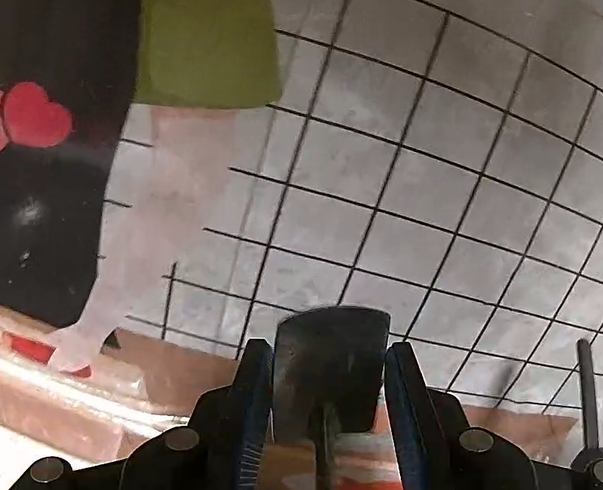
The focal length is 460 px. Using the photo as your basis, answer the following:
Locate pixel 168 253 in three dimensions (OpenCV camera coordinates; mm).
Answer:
(-63, 4, 211)

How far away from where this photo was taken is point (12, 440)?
0.249 meters

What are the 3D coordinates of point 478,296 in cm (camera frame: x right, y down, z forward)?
(9.0, 2.7, 21.9)

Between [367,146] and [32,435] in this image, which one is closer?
[367,146]

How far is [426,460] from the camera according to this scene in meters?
0.075

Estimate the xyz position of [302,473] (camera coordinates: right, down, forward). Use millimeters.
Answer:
(-1, 144, 262)

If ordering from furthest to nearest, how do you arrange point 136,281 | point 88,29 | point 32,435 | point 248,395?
point 32,435 → point 136,281 → point 88,29 → point 248,395

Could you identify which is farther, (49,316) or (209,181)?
(49,316)

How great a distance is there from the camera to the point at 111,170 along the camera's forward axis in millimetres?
193

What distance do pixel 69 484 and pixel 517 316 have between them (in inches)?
8.86

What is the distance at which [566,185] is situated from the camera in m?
0.193

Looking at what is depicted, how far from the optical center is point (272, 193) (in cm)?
19.8

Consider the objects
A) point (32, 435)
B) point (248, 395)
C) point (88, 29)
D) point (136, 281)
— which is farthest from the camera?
point (32, 435)

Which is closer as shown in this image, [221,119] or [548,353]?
[221,119]

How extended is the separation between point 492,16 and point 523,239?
108 millimetres

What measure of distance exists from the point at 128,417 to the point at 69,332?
6.4cm

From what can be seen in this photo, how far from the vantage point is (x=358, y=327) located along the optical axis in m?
0.145

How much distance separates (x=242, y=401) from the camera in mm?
91

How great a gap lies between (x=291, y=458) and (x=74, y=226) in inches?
7.30

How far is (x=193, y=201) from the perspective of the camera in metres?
0.200

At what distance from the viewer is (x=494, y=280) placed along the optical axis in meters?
0.216

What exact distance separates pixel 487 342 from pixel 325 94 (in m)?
0.158

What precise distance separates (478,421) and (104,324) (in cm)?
23.2
